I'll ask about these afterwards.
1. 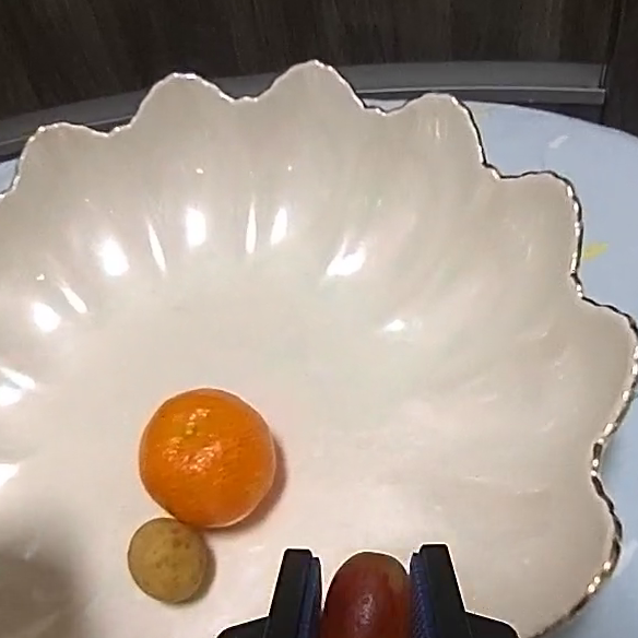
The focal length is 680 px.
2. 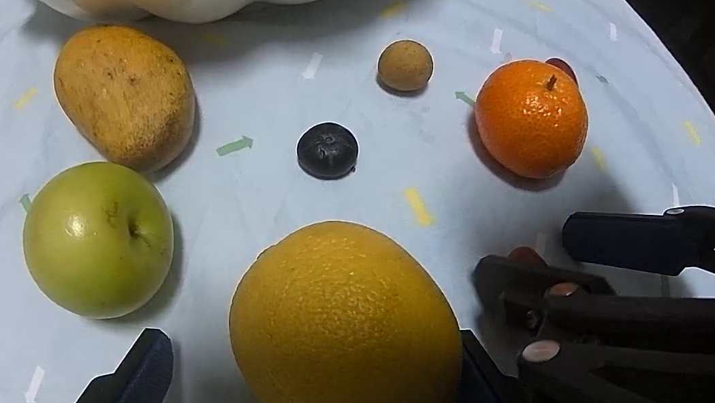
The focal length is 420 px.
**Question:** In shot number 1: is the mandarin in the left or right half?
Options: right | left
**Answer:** left

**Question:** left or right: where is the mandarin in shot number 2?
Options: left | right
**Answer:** right

